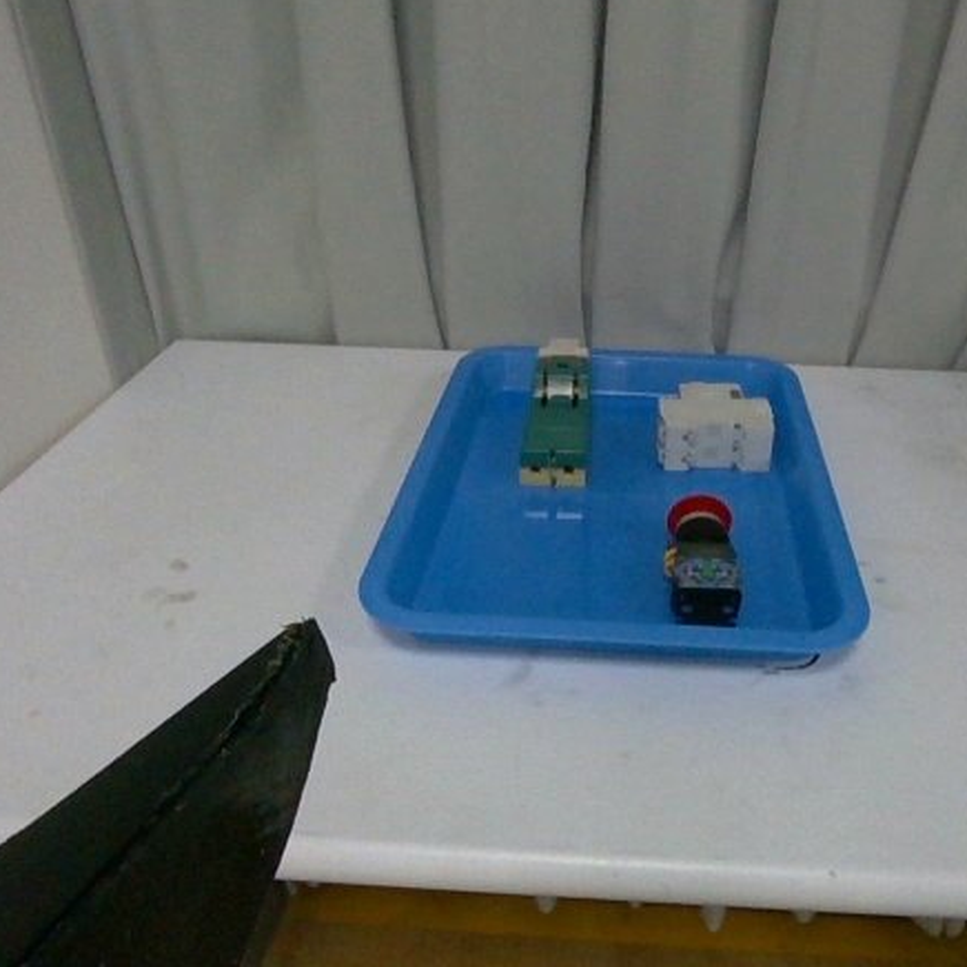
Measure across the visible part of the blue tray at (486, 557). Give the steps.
Physical span ≈ 26.1 cm
Edge pixels: (399, 493), (838, 512)
Span in pixels = √((838 − 399)² + (512 − 493)²) = 439 px
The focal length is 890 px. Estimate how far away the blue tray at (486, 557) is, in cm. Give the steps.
Depth = focal length × physical span / span in pixels = 890 × 26.1 / 439 = 52.9 cm
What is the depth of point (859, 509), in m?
0.582
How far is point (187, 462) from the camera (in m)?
0.615
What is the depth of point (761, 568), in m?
0.521
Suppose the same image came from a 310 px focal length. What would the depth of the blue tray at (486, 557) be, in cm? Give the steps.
Depth = focal length × physical span / span in pixels = 310 × 26.1 / 439 = 18.4 cm
